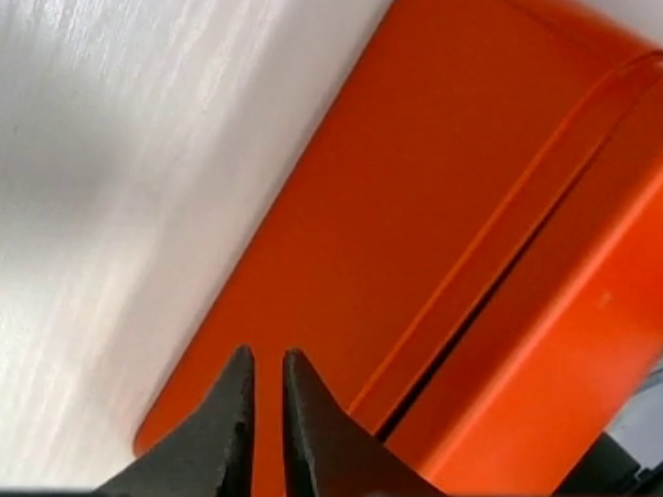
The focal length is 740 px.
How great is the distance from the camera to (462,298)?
157 millimetres

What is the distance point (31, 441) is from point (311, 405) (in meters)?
0.115

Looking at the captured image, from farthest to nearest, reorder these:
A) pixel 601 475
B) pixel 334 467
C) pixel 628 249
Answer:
pixel 601 475, pixel 628 249, pixel 334 467

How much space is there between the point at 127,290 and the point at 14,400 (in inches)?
1.53

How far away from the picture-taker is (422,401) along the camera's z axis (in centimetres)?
16.3

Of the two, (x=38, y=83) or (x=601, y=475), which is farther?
(x=601, y=475)

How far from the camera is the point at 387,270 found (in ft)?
0.551

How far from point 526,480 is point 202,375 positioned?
97 mm

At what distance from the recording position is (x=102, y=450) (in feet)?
0.699

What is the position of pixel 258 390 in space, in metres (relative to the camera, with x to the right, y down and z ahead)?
(-0.019, 0.036, 0.186)

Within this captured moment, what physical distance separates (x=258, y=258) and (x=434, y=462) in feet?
0.218

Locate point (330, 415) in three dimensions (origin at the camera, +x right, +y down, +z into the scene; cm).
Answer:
(0.0, 2.4, 10.5)

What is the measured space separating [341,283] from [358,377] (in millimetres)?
22

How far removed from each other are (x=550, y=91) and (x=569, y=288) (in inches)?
1.54

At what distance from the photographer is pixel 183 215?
17.1 cm

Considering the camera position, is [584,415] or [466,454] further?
[584,415]

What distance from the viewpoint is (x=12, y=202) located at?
0.138m

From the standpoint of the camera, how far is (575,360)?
0.568ft

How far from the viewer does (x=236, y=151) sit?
6.64 inches

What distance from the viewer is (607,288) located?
158mm

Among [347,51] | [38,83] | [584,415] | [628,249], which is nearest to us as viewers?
[38,83]

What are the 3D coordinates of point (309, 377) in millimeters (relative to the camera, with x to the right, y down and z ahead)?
(-4, 22, 123)

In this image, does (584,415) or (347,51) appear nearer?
(347,51)
